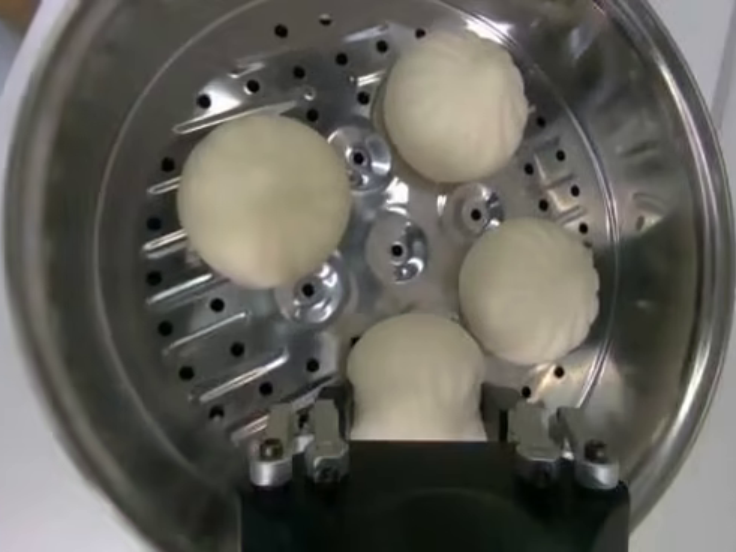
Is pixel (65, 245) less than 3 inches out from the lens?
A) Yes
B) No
B) No

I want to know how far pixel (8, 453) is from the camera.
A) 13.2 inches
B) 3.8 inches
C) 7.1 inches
A) 13.2 inches

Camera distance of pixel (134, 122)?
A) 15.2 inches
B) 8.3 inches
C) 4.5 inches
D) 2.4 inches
B) 8.3 inches

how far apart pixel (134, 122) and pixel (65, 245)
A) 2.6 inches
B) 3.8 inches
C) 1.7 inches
A) 2.6 inches

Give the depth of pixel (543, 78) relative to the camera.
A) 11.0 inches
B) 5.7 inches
A) 11.0 inches

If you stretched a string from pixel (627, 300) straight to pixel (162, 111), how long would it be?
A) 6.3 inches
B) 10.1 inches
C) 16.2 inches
B) 10.1 inches

